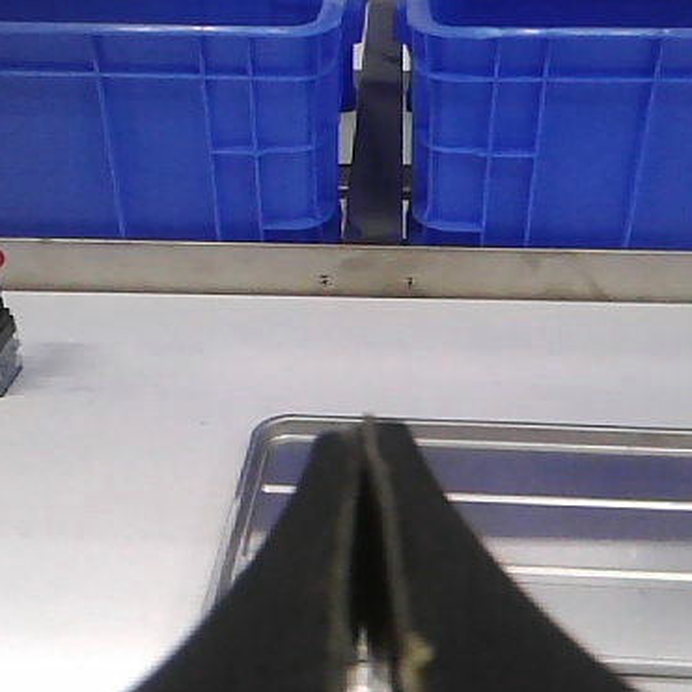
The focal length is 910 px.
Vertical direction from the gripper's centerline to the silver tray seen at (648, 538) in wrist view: down
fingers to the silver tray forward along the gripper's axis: 21.3 centimetres
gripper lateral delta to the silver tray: right: 12.2 centimetres
